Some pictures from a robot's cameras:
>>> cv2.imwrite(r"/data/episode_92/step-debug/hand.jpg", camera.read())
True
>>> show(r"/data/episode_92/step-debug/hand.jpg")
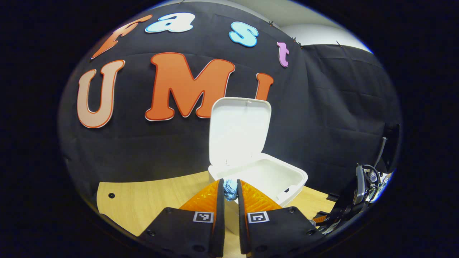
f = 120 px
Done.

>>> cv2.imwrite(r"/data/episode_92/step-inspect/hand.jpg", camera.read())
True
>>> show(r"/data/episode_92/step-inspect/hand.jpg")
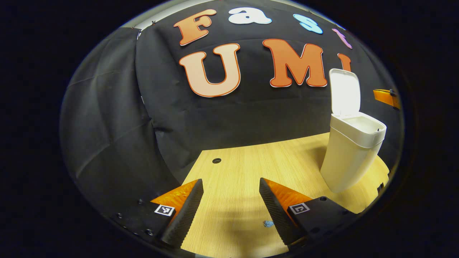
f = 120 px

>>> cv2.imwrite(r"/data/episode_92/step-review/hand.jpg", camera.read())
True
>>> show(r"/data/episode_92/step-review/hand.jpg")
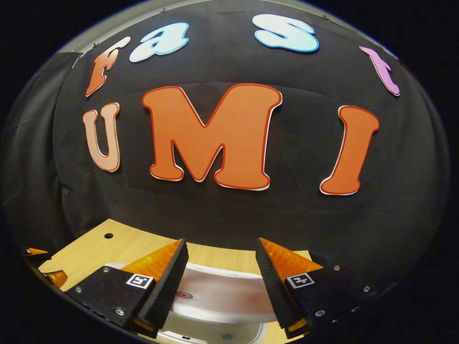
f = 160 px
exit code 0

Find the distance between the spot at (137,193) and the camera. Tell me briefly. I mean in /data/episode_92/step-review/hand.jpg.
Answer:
Somewhere near 50.0 centimeters.
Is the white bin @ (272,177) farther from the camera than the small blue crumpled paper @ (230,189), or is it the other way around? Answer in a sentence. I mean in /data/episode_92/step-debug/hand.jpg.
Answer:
The white bin is deeper.
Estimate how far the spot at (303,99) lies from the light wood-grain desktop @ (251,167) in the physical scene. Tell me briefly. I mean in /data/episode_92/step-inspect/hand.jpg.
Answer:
Best guess: 45.4 centimeters.
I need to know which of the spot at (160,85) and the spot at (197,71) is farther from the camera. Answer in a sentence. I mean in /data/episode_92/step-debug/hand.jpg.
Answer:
The farther one is the spot at (197,71).
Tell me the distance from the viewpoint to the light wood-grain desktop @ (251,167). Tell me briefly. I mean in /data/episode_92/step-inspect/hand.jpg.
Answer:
47.0 centimeters or so.
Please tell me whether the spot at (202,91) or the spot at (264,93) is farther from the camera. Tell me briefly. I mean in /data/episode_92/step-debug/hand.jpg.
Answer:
Farther: the spot at (264,93)
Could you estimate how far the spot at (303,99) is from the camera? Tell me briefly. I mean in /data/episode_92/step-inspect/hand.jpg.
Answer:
Looks like 46.8 centimeters.
